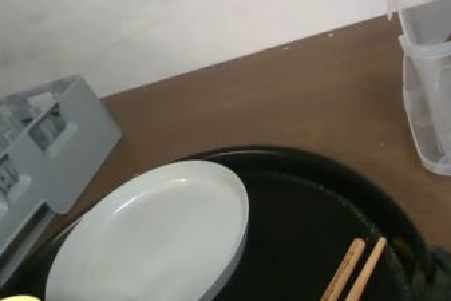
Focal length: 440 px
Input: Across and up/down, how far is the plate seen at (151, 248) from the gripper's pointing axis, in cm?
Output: 4.6 cm left, then 19.8 cm down
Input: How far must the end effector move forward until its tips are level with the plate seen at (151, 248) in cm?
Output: 22.1 cm
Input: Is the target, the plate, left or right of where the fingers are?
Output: left
